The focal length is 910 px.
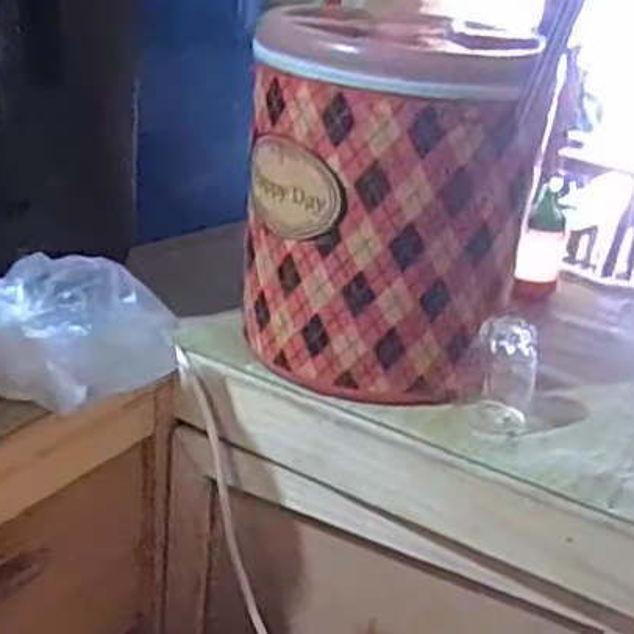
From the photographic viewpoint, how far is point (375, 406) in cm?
88.7

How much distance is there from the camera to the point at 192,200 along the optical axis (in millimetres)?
1342

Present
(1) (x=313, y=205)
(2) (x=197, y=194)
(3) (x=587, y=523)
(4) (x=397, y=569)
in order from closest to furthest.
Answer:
1. (3) (x=587, y=523)
2. (1) (x=313, y=205)
3. (4) (x=397, y=569)
4. (2) (x=197, y=194)

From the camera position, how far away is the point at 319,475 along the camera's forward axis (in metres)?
0.902

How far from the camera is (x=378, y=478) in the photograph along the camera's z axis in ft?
2.837

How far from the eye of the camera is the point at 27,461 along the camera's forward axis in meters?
0.820

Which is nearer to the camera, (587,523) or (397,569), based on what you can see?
(587,523)

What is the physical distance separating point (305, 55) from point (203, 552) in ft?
1.813

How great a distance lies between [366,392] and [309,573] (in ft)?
0.777

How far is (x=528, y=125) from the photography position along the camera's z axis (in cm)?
82.4

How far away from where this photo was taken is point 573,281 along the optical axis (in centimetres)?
122.9

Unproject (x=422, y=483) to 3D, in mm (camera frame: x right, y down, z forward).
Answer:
(98, 154, 837)

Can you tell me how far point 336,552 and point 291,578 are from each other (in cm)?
7.5

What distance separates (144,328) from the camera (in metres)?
0.819

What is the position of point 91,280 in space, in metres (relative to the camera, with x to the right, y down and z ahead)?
(-0.194, -0.030, 0.792)

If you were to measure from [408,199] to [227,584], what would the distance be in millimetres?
510

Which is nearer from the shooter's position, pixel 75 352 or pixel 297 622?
pixel 75 352

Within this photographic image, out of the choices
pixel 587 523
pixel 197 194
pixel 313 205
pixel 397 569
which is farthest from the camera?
pixel 197 194

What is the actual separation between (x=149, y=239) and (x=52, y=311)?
0.597 metres

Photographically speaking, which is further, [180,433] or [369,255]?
[180,433]

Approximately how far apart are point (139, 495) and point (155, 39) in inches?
24.32

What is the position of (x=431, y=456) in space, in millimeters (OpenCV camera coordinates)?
(104, 127, 820)

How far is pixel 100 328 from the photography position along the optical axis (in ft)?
2.542
